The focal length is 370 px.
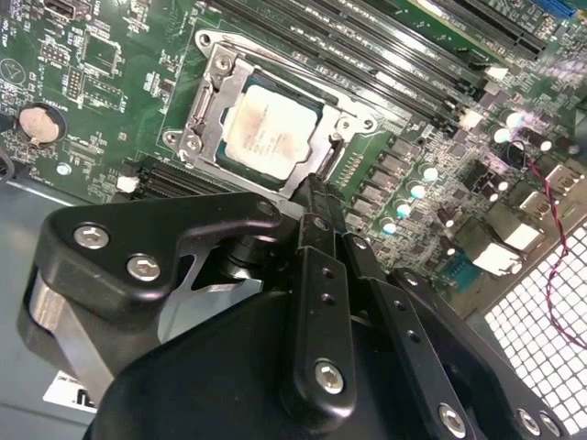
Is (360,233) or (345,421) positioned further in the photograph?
(360,233)

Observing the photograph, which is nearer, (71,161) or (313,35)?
(313,35)

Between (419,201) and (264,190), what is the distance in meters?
0.094

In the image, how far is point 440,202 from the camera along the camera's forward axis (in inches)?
8.75

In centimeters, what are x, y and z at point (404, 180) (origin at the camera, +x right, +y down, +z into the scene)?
(6.7, -2.3, 21.5)

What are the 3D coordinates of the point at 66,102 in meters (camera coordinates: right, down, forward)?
(-0.121, -0.062, 0.193)

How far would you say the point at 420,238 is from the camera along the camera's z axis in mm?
237

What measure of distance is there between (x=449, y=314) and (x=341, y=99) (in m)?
0.125

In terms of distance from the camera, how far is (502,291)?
0.215 m

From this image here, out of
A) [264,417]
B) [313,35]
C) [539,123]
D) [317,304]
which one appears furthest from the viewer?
[539,123]

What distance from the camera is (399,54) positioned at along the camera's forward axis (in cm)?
17.8

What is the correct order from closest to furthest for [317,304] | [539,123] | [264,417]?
[264,417] < [317,304] < [539,123]

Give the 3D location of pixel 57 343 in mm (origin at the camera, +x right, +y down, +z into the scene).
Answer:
(-48, 26, 74)

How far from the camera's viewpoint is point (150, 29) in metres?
0.175

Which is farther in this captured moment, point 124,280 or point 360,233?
point 360,233

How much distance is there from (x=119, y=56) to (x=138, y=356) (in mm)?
168

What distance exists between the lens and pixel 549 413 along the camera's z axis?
83mm

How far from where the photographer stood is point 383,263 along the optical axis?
247 mm

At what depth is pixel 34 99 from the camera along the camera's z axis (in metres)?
0.192

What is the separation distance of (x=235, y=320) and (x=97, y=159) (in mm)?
178

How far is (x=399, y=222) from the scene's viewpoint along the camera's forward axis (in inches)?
9.06

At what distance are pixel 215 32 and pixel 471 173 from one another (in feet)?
0.525

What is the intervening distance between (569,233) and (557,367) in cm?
7.0
